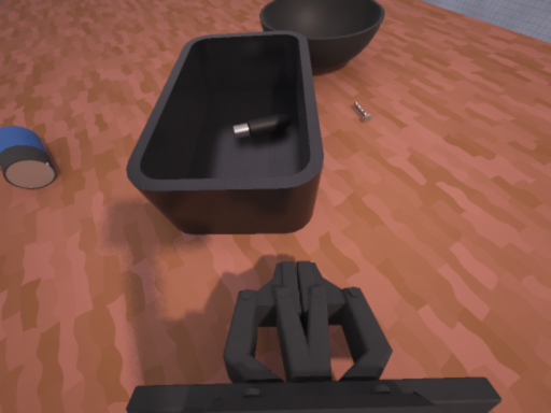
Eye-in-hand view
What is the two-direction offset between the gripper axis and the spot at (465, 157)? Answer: right 13.3 centimeters; up 3.5 centimeters
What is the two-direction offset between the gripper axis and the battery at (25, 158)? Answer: left 18.1 centimeters; up 3.9 centimeters
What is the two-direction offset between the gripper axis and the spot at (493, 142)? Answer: right 16.1 centimeters; up 4.4 centimeters
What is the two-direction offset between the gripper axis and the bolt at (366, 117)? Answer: right 6.8 centimeters; up 5.8 centimeters
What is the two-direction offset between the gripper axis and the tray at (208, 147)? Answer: left 6.3 centimeters; up 3.8 centimeters
